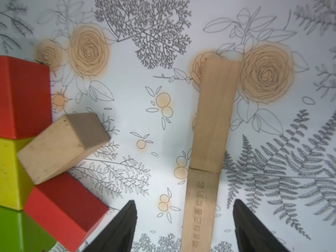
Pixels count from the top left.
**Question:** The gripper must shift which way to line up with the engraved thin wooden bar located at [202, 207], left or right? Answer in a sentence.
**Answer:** The answer is right.

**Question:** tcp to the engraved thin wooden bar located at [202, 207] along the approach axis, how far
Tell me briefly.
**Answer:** 1.2 cm ahead.

